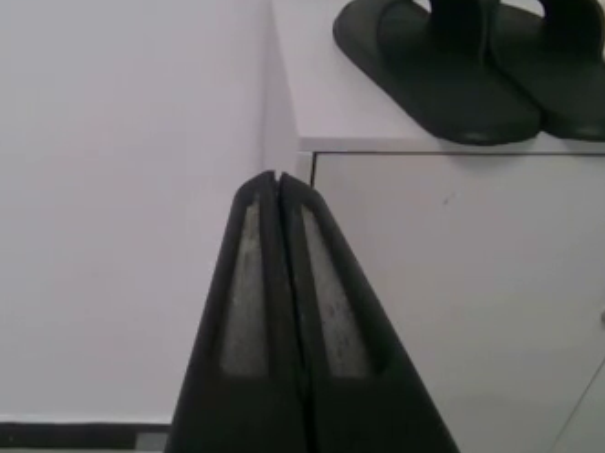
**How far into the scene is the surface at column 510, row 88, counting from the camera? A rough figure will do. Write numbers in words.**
Thirty-two centimetres.

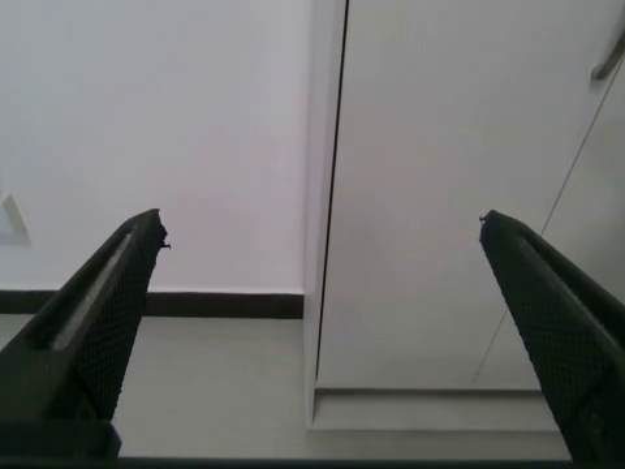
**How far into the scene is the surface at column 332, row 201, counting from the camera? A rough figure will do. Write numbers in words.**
Thirty-eight centimetres.

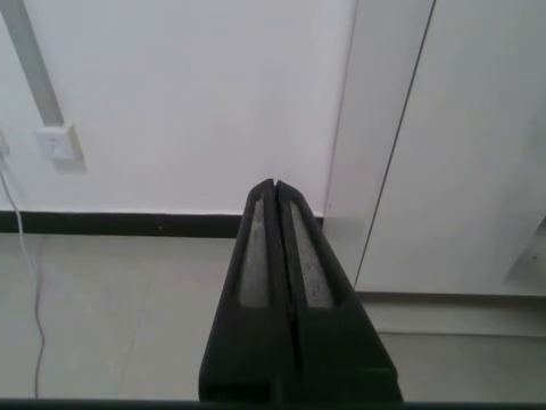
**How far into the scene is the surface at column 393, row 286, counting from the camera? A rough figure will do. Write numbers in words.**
Fifty-five centimetres.

